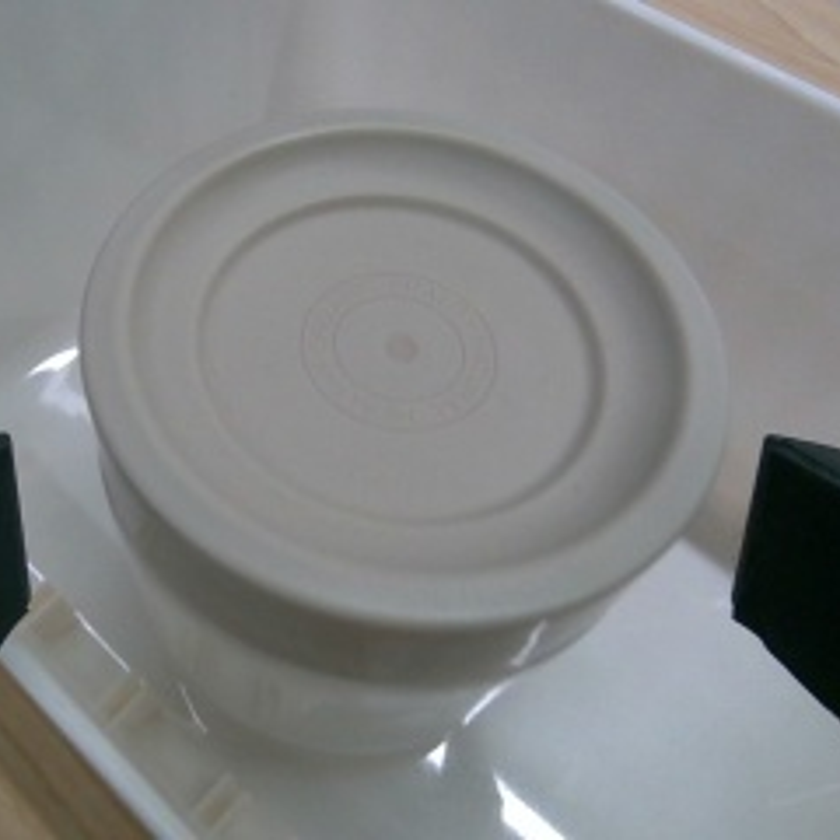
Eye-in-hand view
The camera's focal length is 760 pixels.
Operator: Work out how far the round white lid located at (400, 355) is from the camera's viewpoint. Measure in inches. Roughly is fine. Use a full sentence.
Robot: From the viewpoint of this photo, the round white lid located at (400, 355) is 4 inches away.
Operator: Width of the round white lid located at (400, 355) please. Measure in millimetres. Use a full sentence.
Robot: The real width of the round white lid located at (400, 355) is roughly 75 millimetres.
